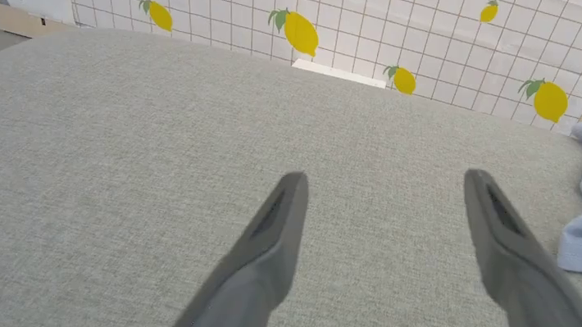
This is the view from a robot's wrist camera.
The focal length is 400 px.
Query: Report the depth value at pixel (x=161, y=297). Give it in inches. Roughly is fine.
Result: Around 8 in.
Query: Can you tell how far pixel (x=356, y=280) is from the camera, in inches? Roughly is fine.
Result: Around 8 in.
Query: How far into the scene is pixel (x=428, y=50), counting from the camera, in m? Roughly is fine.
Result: Around 0.84 m.
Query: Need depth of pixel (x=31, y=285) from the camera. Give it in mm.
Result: Around 204 mm.
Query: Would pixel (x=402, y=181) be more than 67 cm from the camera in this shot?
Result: No.
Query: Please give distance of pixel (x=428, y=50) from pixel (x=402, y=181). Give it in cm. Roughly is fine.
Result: Around 66 cm.
